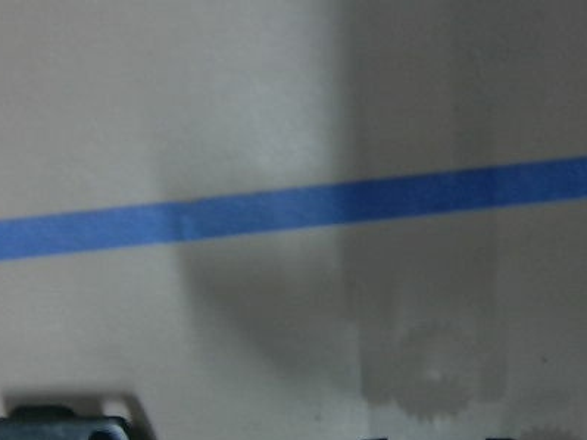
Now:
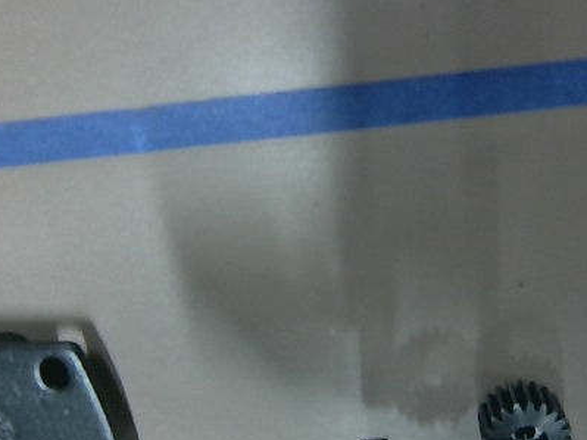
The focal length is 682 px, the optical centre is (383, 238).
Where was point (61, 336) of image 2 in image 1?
[107, 410]
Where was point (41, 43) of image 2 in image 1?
[98, 140]
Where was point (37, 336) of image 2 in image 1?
[85, 410]
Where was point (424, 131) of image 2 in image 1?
[455, 220]
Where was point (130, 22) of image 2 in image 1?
[181, 122]
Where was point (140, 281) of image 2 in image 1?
[184, 358]
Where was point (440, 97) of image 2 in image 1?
[471, 189]
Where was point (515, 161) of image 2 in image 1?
[541, 247]
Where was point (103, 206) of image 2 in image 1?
[151, 289]
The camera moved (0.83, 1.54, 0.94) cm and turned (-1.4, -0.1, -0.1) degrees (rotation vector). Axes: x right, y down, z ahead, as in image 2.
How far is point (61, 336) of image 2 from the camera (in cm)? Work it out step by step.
In image 1: (107, 410)
Lens distortion: small
Corrected for the turn = (107, 410) rotated by (1.4, 0.1, 0.1) degrees = (110, 392)
Shift in y = 392 − 336 = 56 px
Pixels from centre = 392 − 238 = 154 px
Depth = (focal length × move down − pixels from centre × move ahead) ÷ shift = (682 × 1.54 − 154 × 0.94) ÷ 56 = (1050.28 − 144.76) ÷ 56 = 905.52 ÷ 56 = 16.2 cm
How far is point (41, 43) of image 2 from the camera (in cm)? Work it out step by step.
In image 1: (98, 140)
Lens distortion: small
Corrected for the turn = (98, 140) rotated by (1.4, 0.1, 0.1) degrees = (98, 123)
Shift in y = 123 − 43 = 80 px
Pixels from centre = 123 − 238 = -115 px
Depth = (focal length × move down − pixels from centre × move ahead) ÷ shift = (682 × 1.54 − (-115) × 0.94) ÷ 80 = (1050.28 − (-108.1)) ÷ 80 = 1158.38 ÷ 80 = 14.5 cm
